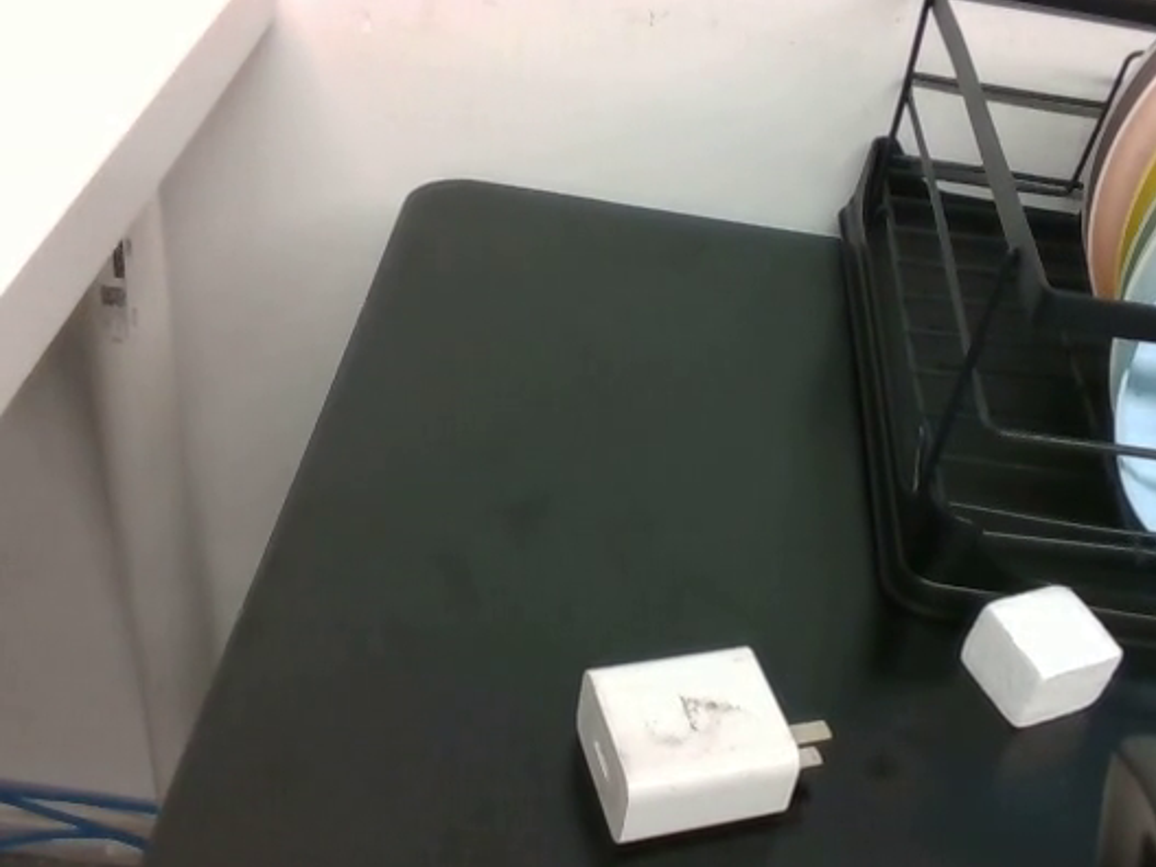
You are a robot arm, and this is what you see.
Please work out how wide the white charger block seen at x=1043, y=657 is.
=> Approximately 4.5cm
